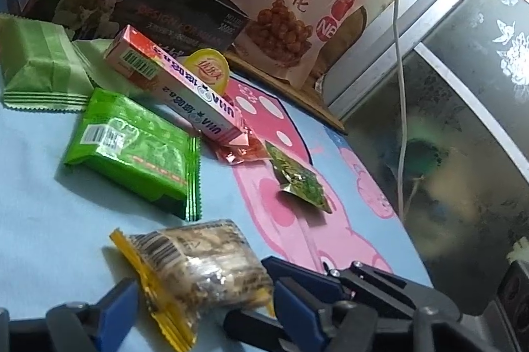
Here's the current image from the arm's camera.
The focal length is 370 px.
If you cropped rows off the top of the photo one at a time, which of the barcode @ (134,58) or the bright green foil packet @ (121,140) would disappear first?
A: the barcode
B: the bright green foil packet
A
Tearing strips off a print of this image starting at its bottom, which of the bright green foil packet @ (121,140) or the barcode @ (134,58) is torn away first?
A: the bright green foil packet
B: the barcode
A
